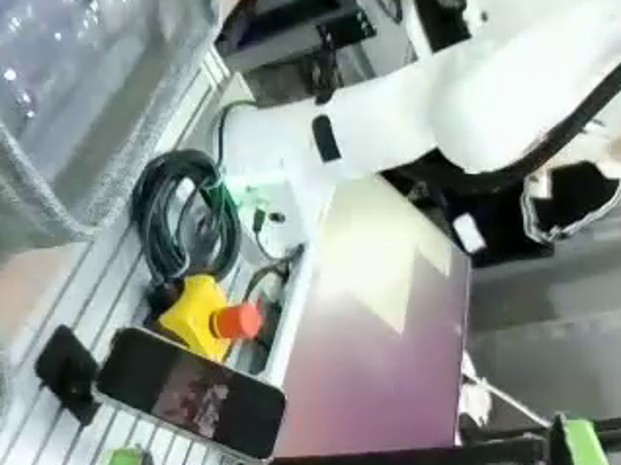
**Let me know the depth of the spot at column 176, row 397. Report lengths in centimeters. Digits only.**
56.3

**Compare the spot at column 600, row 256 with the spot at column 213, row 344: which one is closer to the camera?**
spot at column 213, row 344

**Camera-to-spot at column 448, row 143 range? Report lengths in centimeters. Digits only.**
77.8

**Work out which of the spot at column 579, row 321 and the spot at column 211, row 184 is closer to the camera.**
spot at column 211, row 184

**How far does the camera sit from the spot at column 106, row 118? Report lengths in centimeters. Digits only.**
44.3

